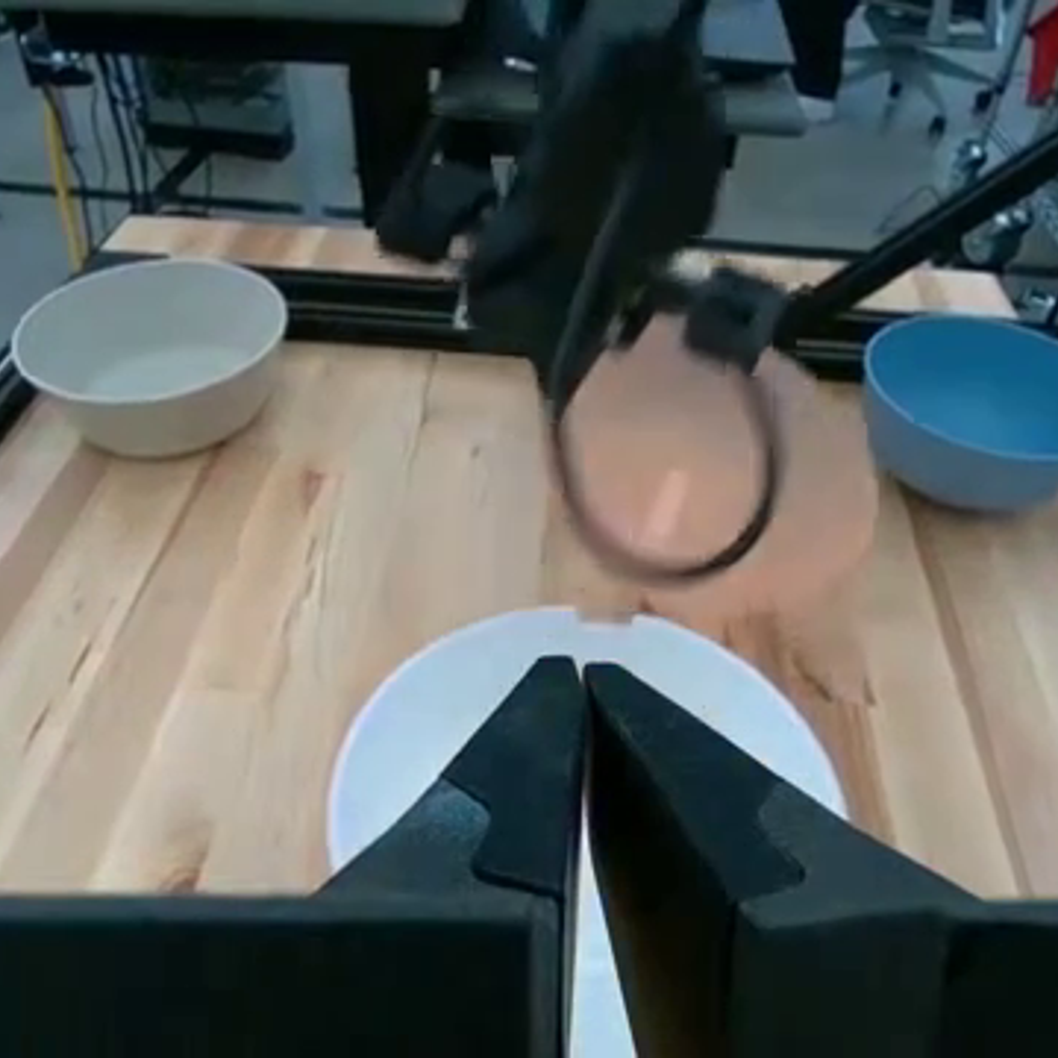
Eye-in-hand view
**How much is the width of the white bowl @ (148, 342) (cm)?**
16.1 centimeters

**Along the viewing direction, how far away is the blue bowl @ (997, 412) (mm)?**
619 millimeters

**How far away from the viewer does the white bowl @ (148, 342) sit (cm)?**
67.4 centimeters

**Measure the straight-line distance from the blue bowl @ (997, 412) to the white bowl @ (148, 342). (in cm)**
58.0 centimeters

